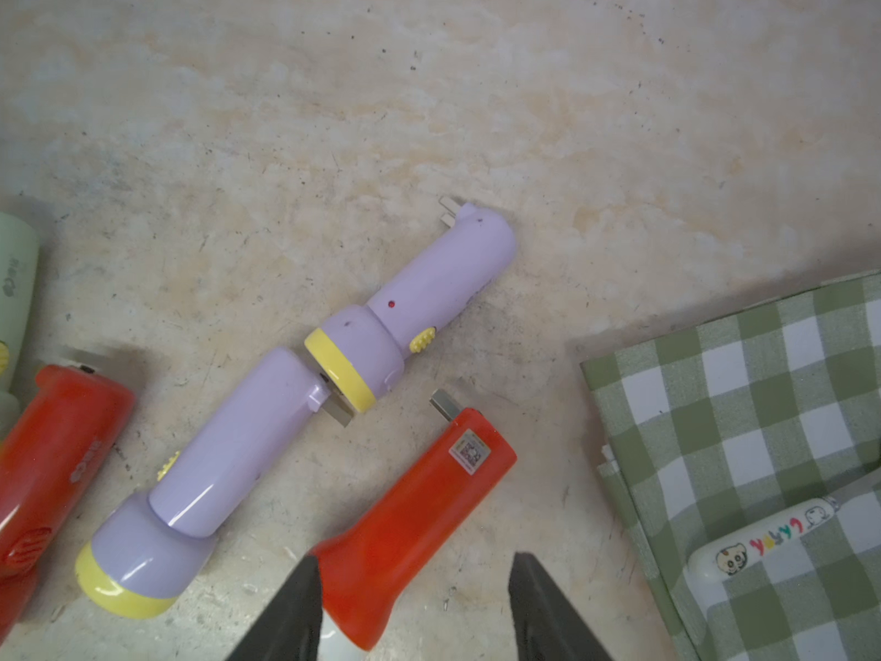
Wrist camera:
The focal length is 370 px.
From the jaws, how far left or right is the lone red flashlight located at (413,515)?
=> 0.004 meters to the left.
How far must the jaws travel forward to reach the level of the checked cloth located at (785,372)?
=> 0.108 meters.
Is the lone red flashlight located at (413,515) beyond where the jaws end up after a 0.03 meters advance along their pointing direction? Write 1 for yes and 0 for no.
=> 1
how much to nudge the hand left or right for the checked cloth located at (785,372)
=> 0.190 meters to the right.
